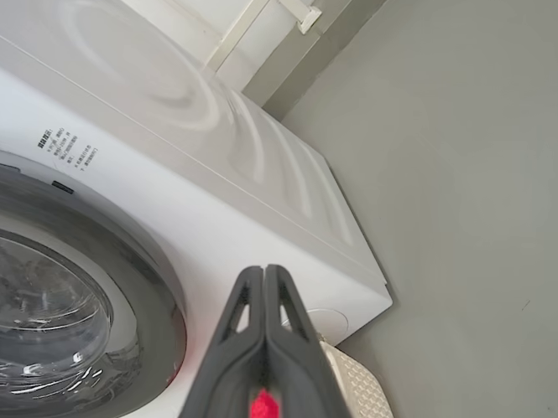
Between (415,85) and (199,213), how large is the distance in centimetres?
58.7

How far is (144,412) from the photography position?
63.9 cm

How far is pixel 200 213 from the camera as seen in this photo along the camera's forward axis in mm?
436

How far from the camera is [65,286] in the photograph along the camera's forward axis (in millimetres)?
499

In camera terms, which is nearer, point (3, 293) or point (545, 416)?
point (545, 416)

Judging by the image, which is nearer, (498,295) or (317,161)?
(498,295)

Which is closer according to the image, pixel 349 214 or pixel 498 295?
pixel 498 295

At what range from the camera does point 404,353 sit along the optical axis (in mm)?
553

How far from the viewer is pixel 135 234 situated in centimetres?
41.3

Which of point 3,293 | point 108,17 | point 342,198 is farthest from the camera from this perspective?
point 342,198

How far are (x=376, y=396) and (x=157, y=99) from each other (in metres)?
0.46

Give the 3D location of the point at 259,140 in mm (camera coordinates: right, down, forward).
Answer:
(-34, -113, 683)

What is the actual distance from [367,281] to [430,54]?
535 millimetres

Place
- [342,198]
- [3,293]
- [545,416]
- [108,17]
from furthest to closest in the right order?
[342,198]
[108,17]
[3,293]
[545,416]

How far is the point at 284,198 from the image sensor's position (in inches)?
22.50

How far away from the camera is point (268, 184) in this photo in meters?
0.56

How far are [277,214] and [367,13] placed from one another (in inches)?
32.57

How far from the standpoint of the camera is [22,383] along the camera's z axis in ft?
1.84

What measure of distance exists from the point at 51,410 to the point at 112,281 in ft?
1.00

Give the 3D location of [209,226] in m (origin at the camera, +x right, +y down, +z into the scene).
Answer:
(-0.078, 0.019, 0.447)

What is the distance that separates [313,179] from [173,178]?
14.76 inches

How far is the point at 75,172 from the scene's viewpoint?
0.39 metres

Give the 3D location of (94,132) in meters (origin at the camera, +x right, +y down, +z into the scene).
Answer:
(-0.170, -0.070, 0.370)
